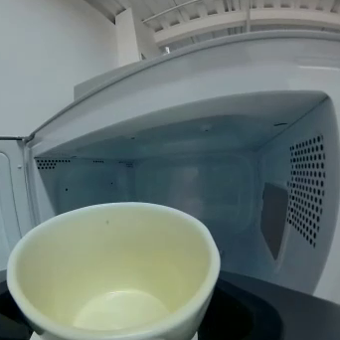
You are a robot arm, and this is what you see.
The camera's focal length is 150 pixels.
the spot at pixel 94,177 or the spot at pixel 165,88 farther away: the spot at pixel 94,177
viewer distance to the spot at pixel 104,89: 0.09 m
distance from camera to the spot at pixel 81,184: 0.21 m
the spot at pixel 177,117 z distance from camera: 0.09 m
closer one (the spot at pixel 76,132, the spot at pixel 50,203): the spot at pixel 76,132
